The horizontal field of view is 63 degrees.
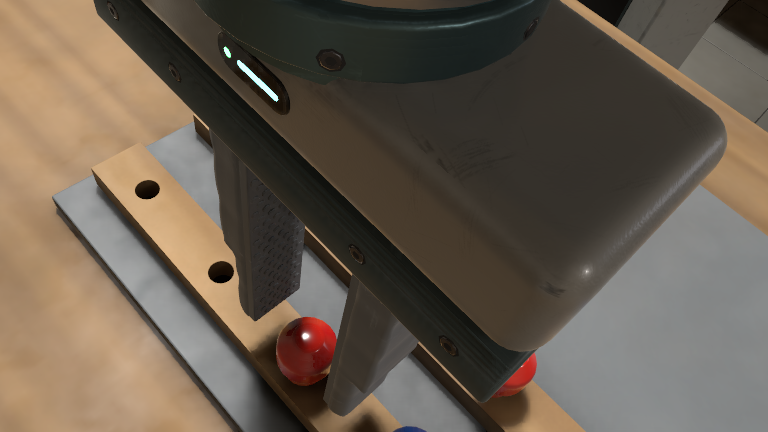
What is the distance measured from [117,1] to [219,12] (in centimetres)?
6.5

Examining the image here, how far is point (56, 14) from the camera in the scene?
0.398 metres

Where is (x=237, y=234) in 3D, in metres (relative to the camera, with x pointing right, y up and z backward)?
(-0.047, -0.006, -0.202)

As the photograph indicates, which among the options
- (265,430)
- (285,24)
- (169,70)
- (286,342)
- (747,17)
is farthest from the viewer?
(747,17)

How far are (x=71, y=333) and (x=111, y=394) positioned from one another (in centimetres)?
3.6

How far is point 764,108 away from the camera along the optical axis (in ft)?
5.924

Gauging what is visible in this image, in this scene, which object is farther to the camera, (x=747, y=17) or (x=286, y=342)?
(x=747, y=17)

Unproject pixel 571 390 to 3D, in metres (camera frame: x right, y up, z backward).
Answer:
(0.091, -0.084, -0.302)

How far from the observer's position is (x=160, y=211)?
0.305 metres

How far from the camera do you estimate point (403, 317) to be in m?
0.119

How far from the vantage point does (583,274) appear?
0.261ft

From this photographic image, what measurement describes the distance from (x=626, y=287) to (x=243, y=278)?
0.706 feet

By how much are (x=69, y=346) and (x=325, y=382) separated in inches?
4.72

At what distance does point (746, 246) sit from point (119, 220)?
0.351m

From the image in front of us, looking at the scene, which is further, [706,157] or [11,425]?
[11,425]

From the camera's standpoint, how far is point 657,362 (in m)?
0.318

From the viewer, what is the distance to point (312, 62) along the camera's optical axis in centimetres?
8.6

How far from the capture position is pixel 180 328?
0.289m

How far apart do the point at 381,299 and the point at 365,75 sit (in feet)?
0.164

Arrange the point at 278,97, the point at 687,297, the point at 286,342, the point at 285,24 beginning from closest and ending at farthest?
the point at 285,24, the point at 278,97, the point at 286,342, the point at 687,297

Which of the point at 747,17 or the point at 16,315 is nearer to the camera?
the point at 16,315

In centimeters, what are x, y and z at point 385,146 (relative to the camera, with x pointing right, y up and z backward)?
(0.0, 1.0, -9.0)

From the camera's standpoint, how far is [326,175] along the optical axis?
10.8 centimetres
